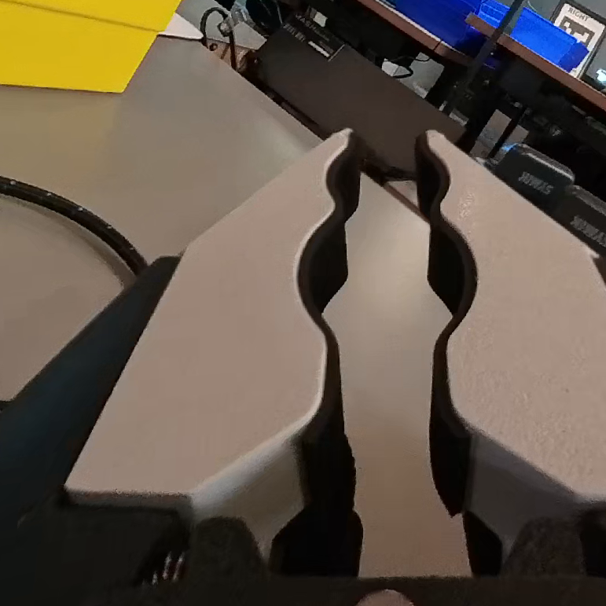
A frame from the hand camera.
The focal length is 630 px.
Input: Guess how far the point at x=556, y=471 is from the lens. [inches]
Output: 2.6
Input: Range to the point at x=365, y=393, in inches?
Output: 11.6
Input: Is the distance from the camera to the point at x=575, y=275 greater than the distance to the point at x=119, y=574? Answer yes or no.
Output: Yes.
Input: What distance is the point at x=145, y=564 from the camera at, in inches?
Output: 2.6
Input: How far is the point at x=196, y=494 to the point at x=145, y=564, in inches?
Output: 0.3
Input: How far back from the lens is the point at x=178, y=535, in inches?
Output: 2.7
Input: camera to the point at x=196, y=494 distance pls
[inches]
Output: 2.8
